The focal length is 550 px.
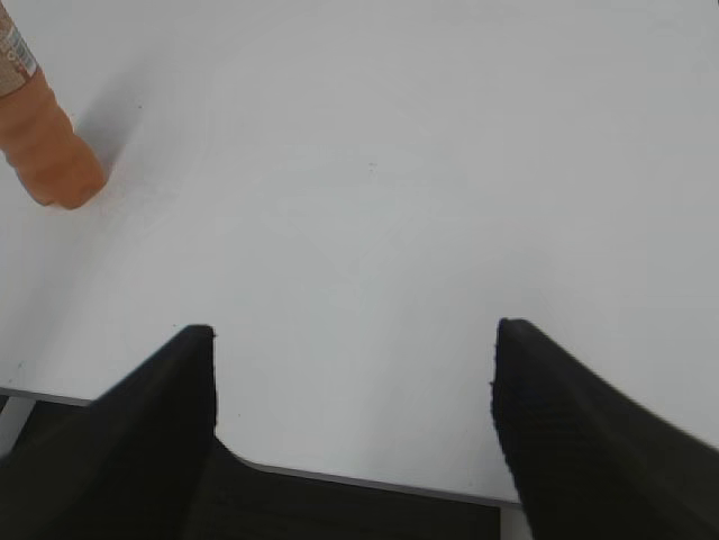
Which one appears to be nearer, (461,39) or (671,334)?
(671,334)

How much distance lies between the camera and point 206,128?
51.2cm

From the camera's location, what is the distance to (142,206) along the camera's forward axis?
0.461 metres

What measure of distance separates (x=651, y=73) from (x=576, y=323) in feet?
0.925

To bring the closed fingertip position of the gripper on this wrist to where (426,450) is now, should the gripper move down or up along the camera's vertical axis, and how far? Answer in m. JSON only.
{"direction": "down", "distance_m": 0.095}

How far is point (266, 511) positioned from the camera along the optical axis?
32.7 cm

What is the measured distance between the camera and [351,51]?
1.848ft

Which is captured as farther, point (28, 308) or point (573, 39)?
point (573, 39)

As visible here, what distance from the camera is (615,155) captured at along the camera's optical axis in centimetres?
45.9

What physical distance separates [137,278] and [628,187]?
1.271 ft

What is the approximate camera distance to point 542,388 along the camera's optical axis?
0.307 feet

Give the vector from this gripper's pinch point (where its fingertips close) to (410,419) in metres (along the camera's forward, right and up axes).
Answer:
(0.223, 0.031, -0.080)

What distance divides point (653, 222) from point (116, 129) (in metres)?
0.469

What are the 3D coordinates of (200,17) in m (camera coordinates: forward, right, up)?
(0.614, -0.179, 0.257)

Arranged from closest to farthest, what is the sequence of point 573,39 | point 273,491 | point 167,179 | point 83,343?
point 273,491, point 83,343, point 167,179, point 573,39

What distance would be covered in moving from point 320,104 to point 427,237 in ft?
0.606

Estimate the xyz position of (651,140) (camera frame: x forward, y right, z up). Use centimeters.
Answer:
(46.7, 24.2, 9.2)

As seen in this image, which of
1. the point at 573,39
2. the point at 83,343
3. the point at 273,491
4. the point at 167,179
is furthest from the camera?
the point at 573,39

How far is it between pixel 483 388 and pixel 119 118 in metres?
0.412

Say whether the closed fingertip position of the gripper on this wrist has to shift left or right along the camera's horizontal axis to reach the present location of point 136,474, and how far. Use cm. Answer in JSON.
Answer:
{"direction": "left", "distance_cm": 3.2}

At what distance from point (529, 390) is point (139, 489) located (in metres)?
0.066

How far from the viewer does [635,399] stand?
13.51 inches

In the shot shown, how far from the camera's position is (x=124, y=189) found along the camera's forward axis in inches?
18.63

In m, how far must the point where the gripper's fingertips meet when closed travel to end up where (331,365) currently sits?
0.253

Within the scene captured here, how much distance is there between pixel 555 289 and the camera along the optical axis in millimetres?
390

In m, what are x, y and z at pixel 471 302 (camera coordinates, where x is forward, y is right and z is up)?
(0.389, 0.077, -0.036)
